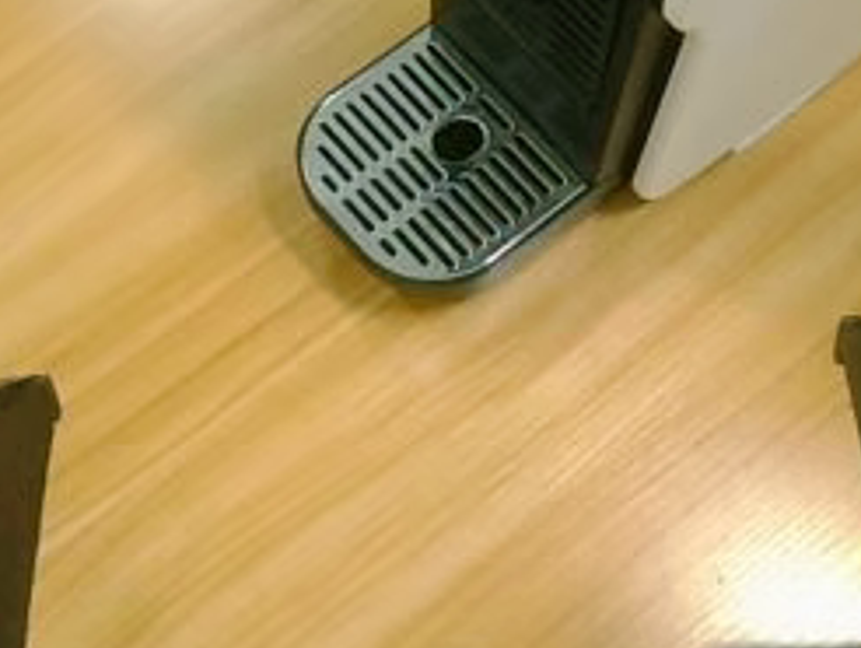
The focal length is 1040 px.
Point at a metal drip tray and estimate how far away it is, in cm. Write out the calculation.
Position in the image: (428, 169)
Edges: (343, 84), (509, 250)
Size in pixels = sqrt((509 - 343)**2 + (250 - 84)**2) = 235 px
Real size ~ 8.2 cm
Depth = focal length * real size / size in pixels = 1040 * 8.2 / 235 = 36.3 cm
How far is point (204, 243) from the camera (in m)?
0.37
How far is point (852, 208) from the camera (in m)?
0.38
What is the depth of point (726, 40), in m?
0.29
